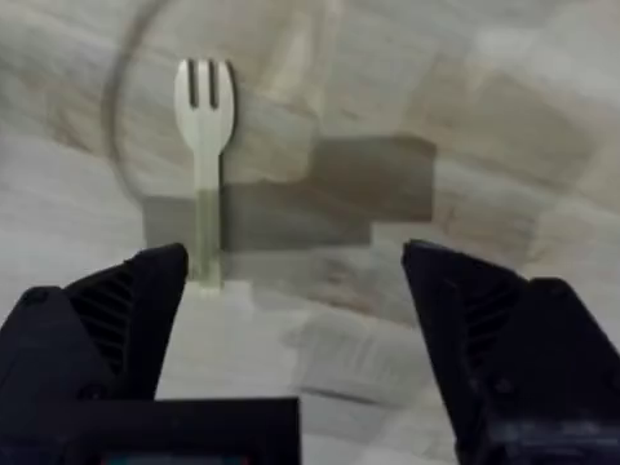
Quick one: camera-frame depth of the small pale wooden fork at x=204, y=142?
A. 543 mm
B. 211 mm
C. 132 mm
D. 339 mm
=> B.
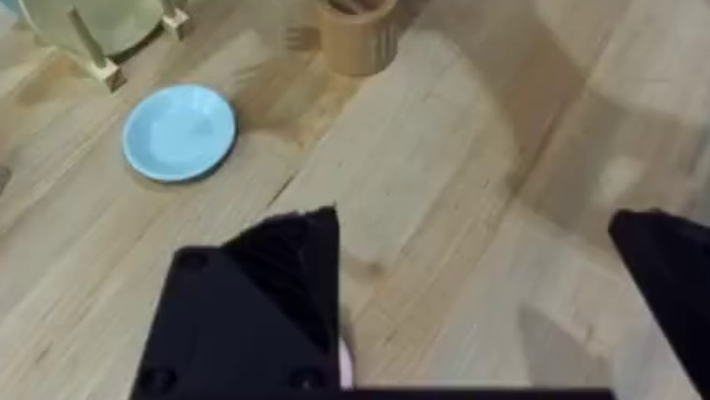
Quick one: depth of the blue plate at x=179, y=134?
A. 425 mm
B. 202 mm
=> A.
